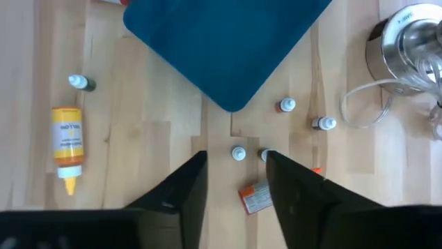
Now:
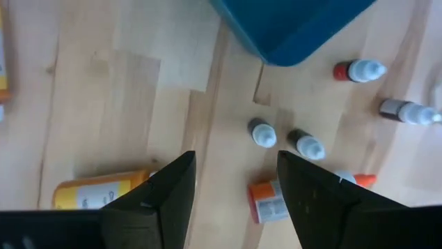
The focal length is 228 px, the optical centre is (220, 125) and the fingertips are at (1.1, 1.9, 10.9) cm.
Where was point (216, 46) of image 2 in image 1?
[202, 107]
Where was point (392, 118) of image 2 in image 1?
[320, 129]
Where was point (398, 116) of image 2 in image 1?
[319, 127]
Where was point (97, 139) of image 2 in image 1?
[137, 178]
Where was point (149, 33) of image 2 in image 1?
[162, 107]
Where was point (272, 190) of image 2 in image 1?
[253, 188]
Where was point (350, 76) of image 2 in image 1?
[282, 109]
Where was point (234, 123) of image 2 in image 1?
[222, 151]
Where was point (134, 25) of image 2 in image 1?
[153, 104]
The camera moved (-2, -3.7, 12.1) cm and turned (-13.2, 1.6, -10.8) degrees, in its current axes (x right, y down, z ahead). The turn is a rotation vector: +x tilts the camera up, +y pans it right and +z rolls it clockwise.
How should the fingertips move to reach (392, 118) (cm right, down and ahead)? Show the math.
Match in image 1: (320, 129)
Lens distortion: small
Without the rotation = (320, 129) rotated by (13.2, -1.6, 10.8) degrees = (316, 95)
Disparity in x = 316 − 392 = -76 px
Pixels from centre = 316 − 220 = 96 px
Depth = (focal length × move right − pixels from centre × move ahead) / disparity = (228 × (-2) − 96 × 12.1) / (-76) = (-456 − 1161.6) / (-76) = -1617.6 / (-76) = 21.3 cm
Right of the camera ≈ 16.3 cm
Down from the camera ≈ -0.6 cm
Offset = (right, down, depth) − fingertips = (16.3, -0.6, 21.3) − (1.1, 1.9, 10.9) = (15.2, -2.5, 10.4) cm
Is that point where the fingertips would close? no
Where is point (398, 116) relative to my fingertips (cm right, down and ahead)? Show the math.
Match in image 1: (319, 127)
Lens distortion: small
Without the rotation = (319, 127) rotated by (13.2, -1.6, 10.8) degrees = (316, 93)
Disparity in x = 316 − 398 = -82 px
Pixels from centre = 316 − 220 = 96 px
Depth = (focal length × move right − pixels from centre × move ahead) / disparity = (228 × (-2) − 96 × 12.1) / (-82) = (-456 − 1161.6) / (-82) = -1617.6 / (-82) = 19.7 cm
Right of the camera ≈ 15.6 cm
Down from the camera ≈ -0.8 cm
Offset = (right, down, depth) − fingertips = (15.6, -0.8, 19.7) − (1.1, 1.9, 10.9) = (14.5, -2.7, 8.8) cm
Is that point where the fingertips would close? no
